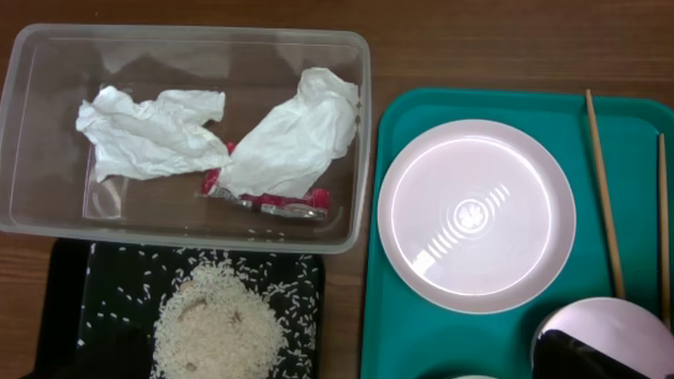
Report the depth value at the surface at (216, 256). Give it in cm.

roughly 41.8 cm

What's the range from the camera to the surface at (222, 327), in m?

roughly 0.401 m

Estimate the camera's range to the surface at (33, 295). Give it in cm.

roughly 43.1 cm

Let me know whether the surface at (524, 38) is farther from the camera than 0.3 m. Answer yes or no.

yes

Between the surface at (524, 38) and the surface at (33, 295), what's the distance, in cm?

roughly 59.5 cm

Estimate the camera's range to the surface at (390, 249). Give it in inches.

roughly 15.3 in

